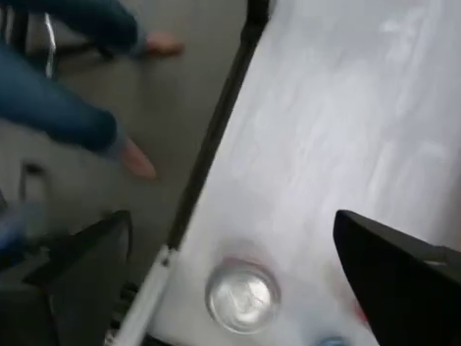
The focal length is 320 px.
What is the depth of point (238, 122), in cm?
38.7
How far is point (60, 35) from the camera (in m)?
1.200
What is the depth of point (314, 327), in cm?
37.0
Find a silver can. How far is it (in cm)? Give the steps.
Pixel: (242, 294)
Edge pixels: (209, 280), (276, 313)
Apparent span = √((276 − 209)² + (313 − 280)²) = 75 px
Physical span ≈ 8.8 cm
Distance = focal length × physical span ÷ apparent span = 320 × 8.8 ÷ 75 = 37.5 cm
